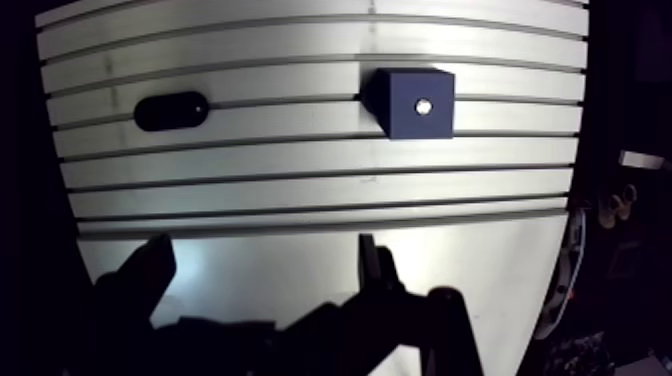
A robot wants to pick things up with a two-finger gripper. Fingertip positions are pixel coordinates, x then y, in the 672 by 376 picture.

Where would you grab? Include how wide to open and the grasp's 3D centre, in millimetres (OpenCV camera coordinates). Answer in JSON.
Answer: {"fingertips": [[168, 86], [172, 137]], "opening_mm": 67, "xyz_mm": [-207, -110, 452]}

